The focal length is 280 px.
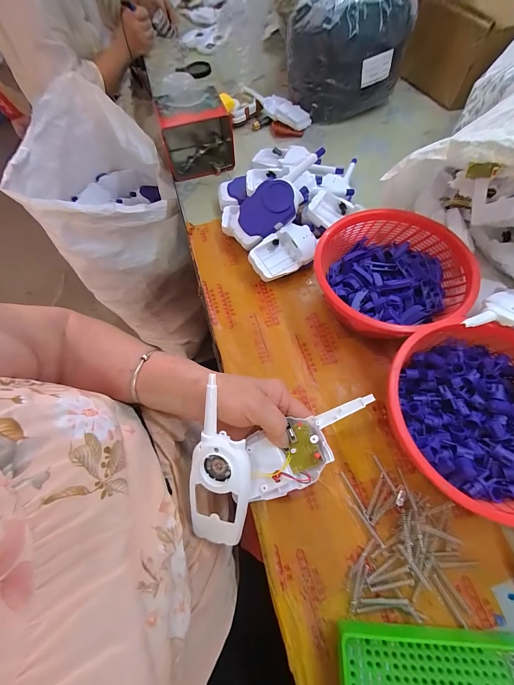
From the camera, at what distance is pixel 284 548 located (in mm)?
283

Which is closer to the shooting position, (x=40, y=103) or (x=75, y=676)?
(x=75, y=676)

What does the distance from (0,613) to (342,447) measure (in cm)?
28.9

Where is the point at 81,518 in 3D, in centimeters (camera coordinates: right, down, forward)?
(-11.6, 11.6, 18.7)

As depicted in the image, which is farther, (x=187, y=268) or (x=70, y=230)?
(x=187, y=268)

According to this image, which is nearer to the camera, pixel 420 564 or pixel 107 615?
pixel 107 615

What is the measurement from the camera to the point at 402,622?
0.251m

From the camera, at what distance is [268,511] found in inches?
11.78

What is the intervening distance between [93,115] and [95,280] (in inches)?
13.14

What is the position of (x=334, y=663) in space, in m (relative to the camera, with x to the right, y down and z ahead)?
(0.068, 0.281, 0.248)

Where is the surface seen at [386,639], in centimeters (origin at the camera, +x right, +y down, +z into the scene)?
(11.1, 25.4, 24.2)

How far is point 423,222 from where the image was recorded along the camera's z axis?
373mm

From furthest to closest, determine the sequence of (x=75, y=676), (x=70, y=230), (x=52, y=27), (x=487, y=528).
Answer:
(x=52, y=27) → (x=70, y=230) → (x=487, y=528) → (x=75, y=676)

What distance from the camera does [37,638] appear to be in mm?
146

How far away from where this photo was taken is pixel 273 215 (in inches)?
16.12

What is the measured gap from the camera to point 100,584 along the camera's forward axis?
175 mm

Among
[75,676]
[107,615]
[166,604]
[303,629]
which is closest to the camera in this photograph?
[75,676]

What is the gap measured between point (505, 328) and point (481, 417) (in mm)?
95

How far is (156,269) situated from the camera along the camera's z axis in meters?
0.658

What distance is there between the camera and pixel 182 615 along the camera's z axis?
0.774 ft

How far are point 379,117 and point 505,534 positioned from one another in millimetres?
755

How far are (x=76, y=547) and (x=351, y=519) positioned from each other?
9.58 inches

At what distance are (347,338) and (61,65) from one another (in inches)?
36.08
